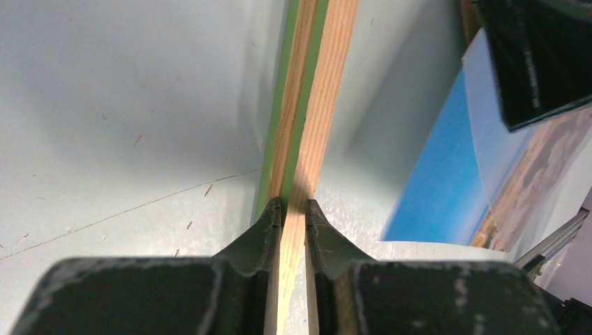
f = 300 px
Which has the larger distance to the camera, pixel x=351, y=112 or pixel x=555, y=267? Answer: pixel x=555, y=267
Looking at this photo, is pixel x=286, y=77 farther from the camera than pixel x=383, y=166? Answer: nope
depth from camera for pixel x=445, y=169
In centimeters, please. Answer: 23.9
Tell me how far into the scene pixel x=250, y=165 sits, measured from the camera. In centimeters, please. Answer: 14.7
I want to know how far pixel x=34, y=121 is from the camera. In centimeters, please. Answer: 9.6
How far off is pixel x=383, y=166 from pixel x=351, y=112 in centimeters? Answer: 5.4
